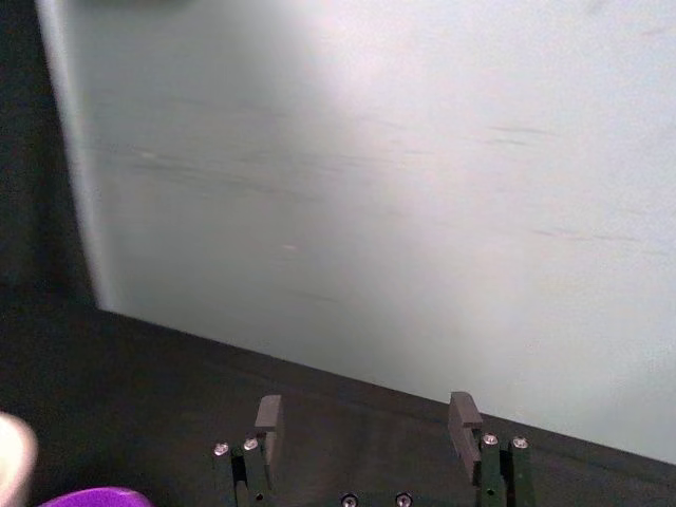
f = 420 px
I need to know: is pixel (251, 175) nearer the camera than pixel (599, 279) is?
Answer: Nope.
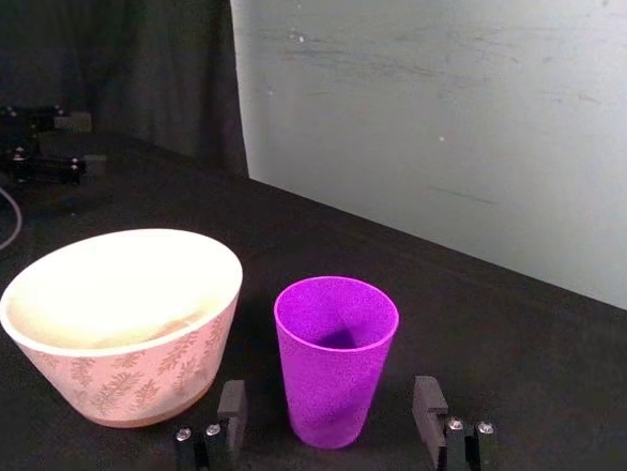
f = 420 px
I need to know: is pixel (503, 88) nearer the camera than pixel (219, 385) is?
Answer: Nope.
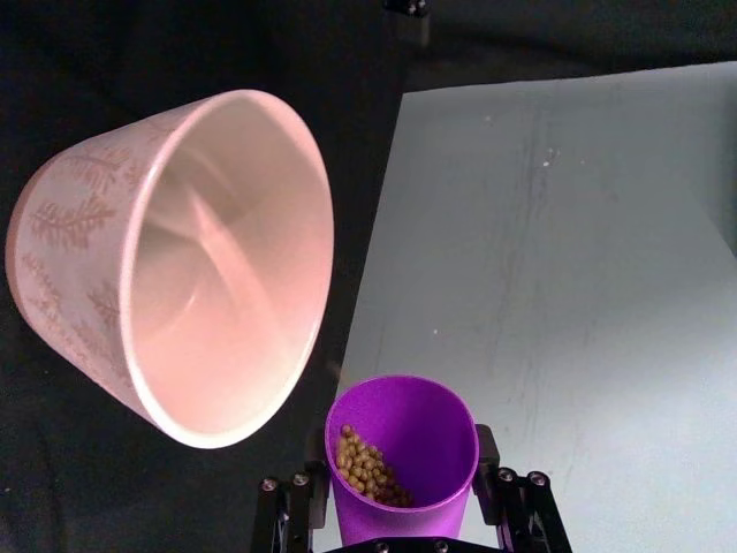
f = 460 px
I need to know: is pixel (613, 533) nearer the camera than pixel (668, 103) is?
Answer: Yep.
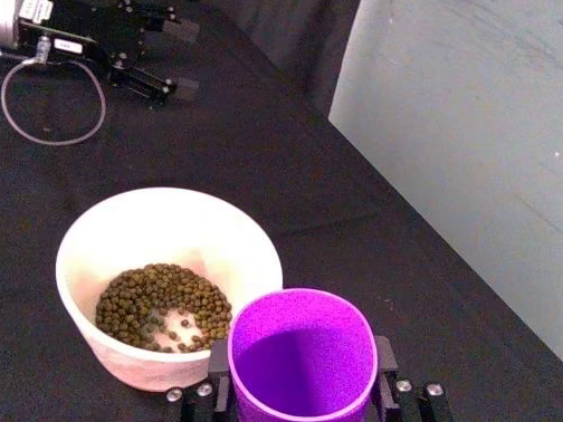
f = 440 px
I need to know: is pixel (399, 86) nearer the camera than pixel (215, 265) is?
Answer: Nope.
